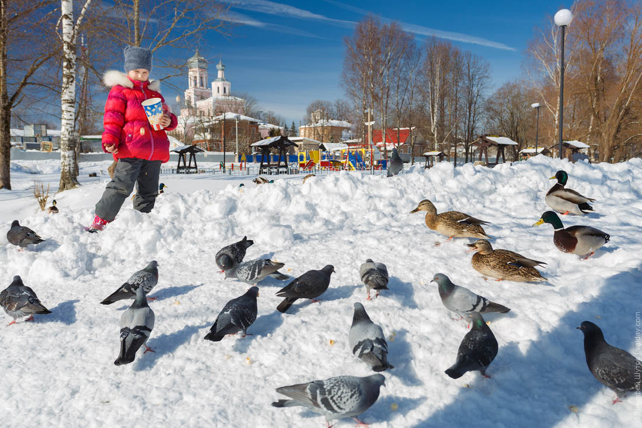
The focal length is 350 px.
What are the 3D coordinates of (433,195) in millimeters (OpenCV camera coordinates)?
(2246, -366, 6914)

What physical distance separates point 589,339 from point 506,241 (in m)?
2.47

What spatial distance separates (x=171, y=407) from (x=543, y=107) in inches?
1797

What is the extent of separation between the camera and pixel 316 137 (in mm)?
74938

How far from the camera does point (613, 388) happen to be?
2176mm

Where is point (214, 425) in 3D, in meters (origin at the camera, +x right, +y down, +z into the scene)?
(-0.62, 1.23, 2.02)

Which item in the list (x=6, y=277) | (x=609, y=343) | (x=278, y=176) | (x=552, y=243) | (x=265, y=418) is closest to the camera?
(x=265, y=418)

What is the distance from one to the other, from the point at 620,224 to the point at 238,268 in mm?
6008

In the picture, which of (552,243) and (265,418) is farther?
(552,243)

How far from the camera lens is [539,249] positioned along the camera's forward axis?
4430mm

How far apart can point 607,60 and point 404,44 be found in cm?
1559

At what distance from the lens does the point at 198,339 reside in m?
2.79

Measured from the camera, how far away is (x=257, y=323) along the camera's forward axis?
9.75 feet

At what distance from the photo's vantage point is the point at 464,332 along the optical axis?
9.27ft

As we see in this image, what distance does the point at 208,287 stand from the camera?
366cm

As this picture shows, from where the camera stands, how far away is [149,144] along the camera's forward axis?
15.3 feet

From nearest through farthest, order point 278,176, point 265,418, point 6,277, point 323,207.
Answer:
1. point 265,418
2. point 6,277
3. point 323,207
4. point 278,176

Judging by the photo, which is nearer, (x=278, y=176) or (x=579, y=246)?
(x=579, y=246)

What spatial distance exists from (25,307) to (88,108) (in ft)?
68.8

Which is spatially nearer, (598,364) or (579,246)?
(598,364)

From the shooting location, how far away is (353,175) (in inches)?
287

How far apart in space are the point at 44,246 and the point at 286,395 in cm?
401

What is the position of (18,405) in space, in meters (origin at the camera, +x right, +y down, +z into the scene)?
(-1.87, 1.18, 2.15)
